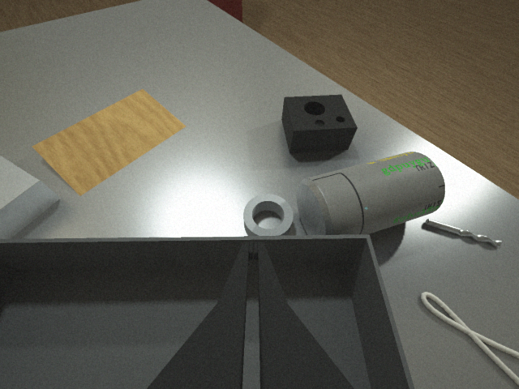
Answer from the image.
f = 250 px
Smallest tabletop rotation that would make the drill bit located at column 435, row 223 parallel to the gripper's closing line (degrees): 21
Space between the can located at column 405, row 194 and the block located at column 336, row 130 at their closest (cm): 6
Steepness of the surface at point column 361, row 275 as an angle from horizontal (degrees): 90
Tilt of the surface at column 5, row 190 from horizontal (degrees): 0
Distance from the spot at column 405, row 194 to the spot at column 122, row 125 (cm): 34
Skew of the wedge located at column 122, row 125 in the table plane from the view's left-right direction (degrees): 50
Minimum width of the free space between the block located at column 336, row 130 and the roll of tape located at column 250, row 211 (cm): 8
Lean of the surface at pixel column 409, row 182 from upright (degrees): 68
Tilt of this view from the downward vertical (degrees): 34
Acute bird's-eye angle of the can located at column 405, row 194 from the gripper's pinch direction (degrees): 18
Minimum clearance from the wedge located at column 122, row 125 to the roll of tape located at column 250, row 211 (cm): 15
